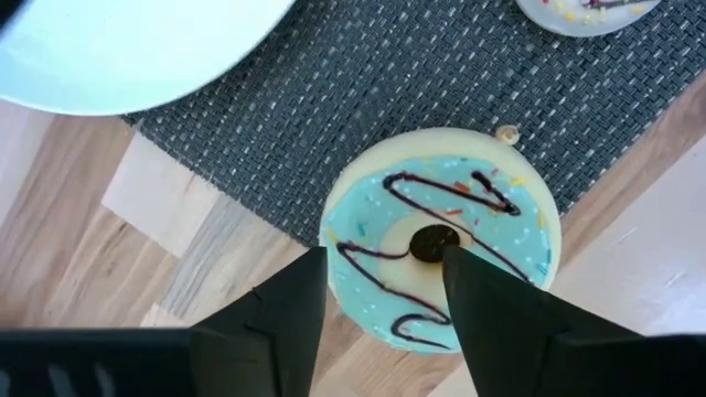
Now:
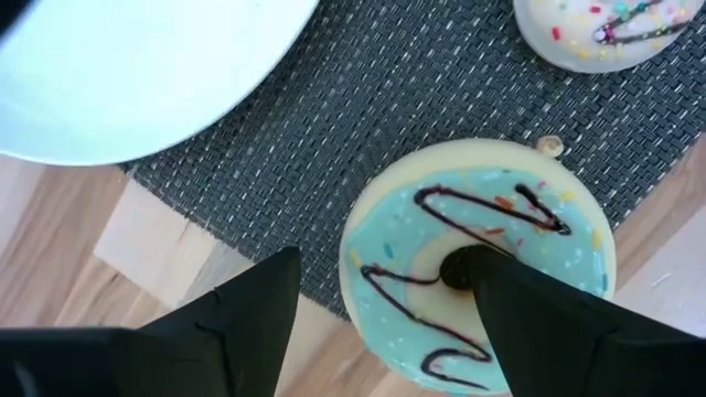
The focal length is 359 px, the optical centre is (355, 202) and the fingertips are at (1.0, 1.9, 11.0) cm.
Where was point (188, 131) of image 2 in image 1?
[188, 87]
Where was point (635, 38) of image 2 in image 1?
[617, 2]
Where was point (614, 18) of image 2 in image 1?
out of view
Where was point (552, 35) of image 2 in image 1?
[541, 0]
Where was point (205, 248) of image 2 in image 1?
[210, 200]
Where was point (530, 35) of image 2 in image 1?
[521, 1]
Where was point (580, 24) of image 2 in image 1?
out of view
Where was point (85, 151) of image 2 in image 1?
[90, 103]
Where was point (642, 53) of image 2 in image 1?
[624, 18]
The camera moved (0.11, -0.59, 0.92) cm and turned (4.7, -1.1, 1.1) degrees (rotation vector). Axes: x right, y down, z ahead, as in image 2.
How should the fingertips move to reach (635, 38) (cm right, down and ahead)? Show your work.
Match in image 1: (617, 2)
Lens distortion: small
Without the rotation = (617, 2) rotated by (-4.7, 1.1, -1.1) degrees = (613, 32)
Shift in x = 613 − 635 = -22 px
Pixels from centre = 613 − 355 = 258 px
Depth = (focal length × move right − pixels from centre × move ahead) ÷ shift = (359 × 0.11 − 258 × 0.92) ÷ (-22) = (39.49 − 237.36) ÷ (-22) = -197.87 ÷ (-22) = 9.0 cm
Right of the camera = (x − centre x) × depth ÷ focal length = (635 − 355) × 9.0 ÷ 359 = 7.0 cm
Down from the camera = (y − centre y) × depth ÷ focal length = (38 − 202) × 9.0 ÷ 359 = -4.1 cm
Offset = (right, down, depth) − fingertips = (7.0, -4.1, 9.0) − (1.0, 1.9, 11.0) = (6.0, -6.0, -2.0) cm
Would closing now pinch that exact spot? no
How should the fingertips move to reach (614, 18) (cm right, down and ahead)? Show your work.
Match in image 1: out of view, so can't triangulate
Depth by eye ≈ 9.5 cm
Right of the camera ≈ 7.0 cm
Down from the camera ≈ -5.0 cm
Offset = (right, down, depth) − fingertips = (7.0, -5.0, 9.5) − (1.0, 1.9, 11.0) = (6.0, -6.9, -1.5) cm
Would closing now pinch that exact spot? no
